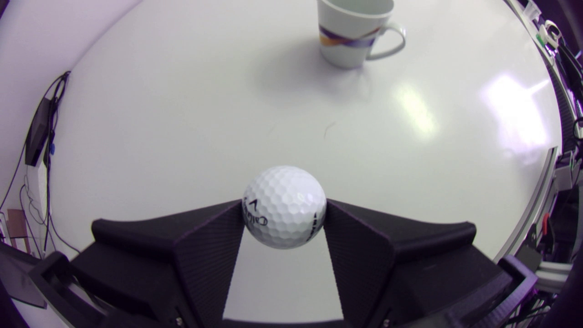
Is the cup located at <355, 32> located up or down from the dimpled white golf ball located at <284, 207>, as seen in the picture?
(1) down (2) up
Answer: 2
Is the dimpled white golf ball located at <284, 207> narrow enough to fit in the gripper, which opens to 10 centimetres?
(1) No (2) Yes
Answer: 2
compared to the dimpled white golf ball located at <284, 207>, is the cup located at <355, 32> farther from or closer to the camera?
(1) closer (2) farther
Answer: 2
